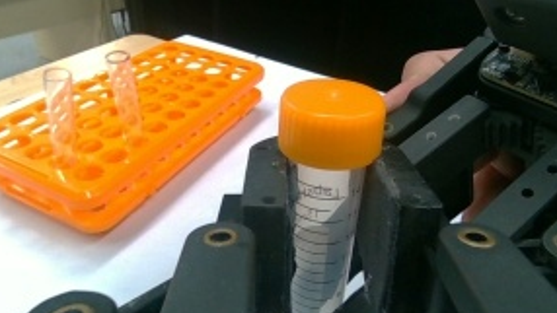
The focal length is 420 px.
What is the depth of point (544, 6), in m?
0.097
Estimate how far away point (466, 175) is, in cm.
14.2
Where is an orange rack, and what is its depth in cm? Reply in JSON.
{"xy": [199, 94], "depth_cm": 37.5}
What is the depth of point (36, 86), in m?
0.506
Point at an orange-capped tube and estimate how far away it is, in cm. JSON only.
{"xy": [332, 115], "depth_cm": 8.2}
